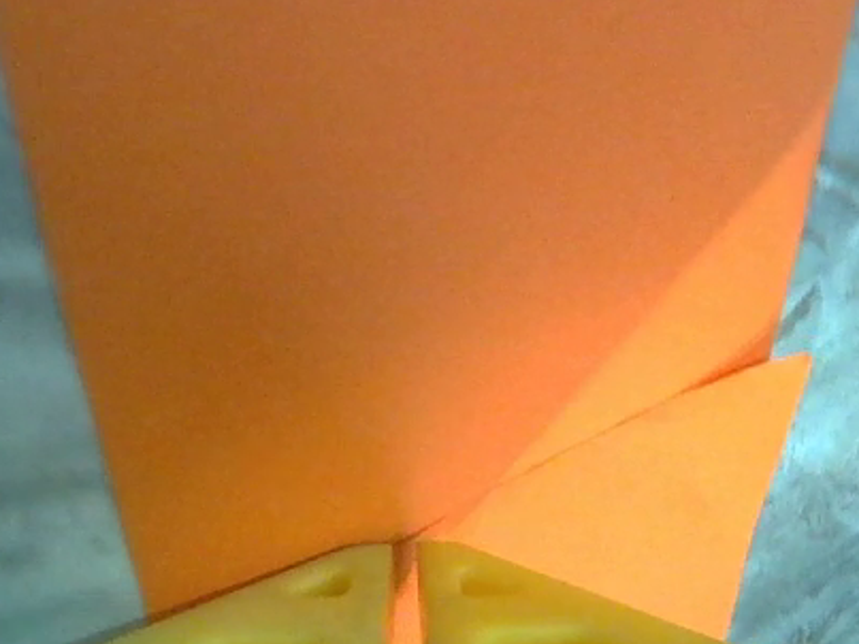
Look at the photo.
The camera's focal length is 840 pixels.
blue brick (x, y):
not found
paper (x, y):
(420, 143)
